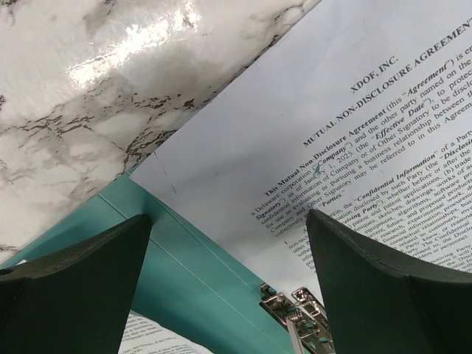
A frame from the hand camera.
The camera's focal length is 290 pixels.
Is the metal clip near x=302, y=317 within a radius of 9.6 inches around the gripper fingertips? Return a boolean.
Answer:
true
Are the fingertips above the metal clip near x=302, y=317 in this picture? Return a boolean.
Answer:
true
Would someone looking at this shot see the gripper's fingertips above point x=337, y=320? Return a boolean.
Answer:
true
